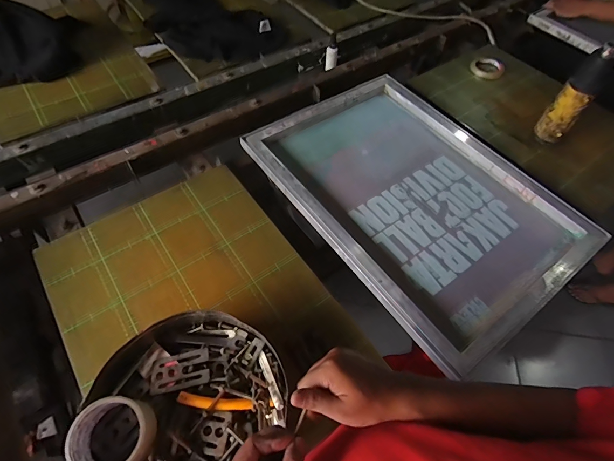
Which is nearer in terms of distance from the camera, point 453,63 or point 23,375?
point 23,375

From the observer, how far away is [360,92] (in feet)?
3.019

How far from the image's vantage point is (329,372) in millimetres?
365

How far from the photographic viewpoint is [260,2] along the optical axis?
4.095 feet

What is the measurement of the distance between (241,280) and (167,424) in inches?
9.72

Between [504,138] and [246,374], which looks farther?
[504,138]

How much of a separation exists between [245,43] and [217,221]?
0.581 m

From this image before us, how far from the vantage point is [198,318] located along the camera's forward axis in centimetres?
55.7

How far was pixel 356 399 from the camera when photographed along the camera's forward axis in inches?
13.89

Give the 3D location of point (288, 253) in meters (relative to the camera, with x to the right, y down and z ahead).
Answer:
(-0.034, 0.044, 0.677)

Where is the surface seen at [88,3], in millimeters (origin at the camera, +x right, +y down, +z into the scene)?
(-699, -726, 1154)

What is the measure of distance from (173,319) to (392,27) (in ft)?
3.403

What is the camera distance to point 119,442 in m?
0.465

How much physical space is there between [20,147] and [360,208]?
72.6 centimetres

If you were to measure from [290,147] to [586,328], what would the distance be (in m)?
1.614

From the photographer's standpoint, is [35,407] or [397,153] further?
[35,407]

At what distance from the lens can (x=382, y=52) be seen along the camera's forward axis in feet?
3.332

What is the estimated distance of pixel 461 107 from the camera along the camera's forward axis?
0.948 m

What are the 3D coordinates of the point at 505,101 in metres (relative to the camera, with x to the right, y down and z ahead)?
(0.551, -0.356, 0.950)

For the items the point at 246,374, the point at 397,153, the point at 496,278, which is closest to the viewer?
the point at 246,374

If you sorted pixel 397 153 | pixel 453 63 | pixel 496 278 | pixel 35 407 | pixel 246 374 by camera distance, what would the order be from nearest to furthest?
pixel 246 374
pixel 496 278
pixel 397 153
pixel 35 407
pixel 453 63

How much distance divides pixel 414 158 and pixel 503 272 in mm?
326

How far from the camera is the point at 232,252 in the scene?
67.6 centimetres
